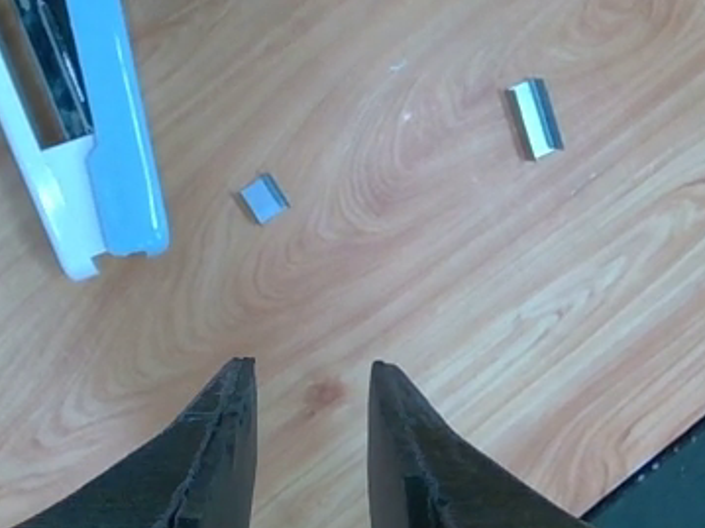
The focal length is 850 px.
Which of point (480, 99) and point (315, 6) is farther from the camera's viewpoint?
point (480, 99)

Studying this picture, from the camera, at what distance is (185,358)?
31.1 cm

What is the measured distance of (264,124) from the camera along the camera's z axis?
305 millimetres

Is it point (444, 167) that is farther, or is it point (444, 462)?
point (444, 167)

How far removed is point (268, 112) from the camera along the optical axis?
1.000 feet

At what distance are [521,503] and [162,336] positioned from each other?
238 mm

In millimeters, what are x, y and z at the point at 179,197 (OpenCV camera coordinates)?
(-62, -24, 302)

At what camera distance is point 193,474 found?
0.301ft

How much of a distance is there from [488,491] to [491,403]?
0.260 meters

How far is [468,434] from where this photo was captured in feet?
1.129

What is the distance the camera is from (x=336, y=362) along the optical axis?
326mm

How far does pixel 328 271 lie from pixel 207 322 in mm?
49

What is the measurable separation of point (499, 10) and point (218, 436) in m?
0.255

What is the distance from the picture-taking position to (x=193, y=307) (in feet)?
1.015

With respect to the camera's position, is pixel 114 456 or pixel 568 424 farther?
pixel 568 424

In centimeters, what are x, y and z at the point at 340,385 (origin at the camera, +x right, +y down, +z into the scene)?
(-0.5, 4.7, 32.8)

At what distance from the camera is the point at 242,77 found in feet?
0.987

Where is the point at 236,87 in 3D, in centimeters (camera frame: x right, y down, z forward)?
(-4.1, -6.3, 30.1)

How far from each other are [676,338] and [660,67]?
0.365 feet

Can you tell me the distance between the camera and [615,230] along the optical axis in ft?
1.133

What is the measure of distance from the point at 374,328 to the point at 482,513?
24.4 cm

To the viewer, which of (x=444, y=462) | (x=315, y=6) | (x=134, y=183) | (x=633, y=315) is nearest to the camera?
(x=444, y=462)

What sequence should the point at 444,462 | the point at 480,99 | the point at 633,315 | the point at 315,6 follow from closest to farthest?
the point at 444,462 < the point at 315,6 < the point at 480,99 < the point at 633,315
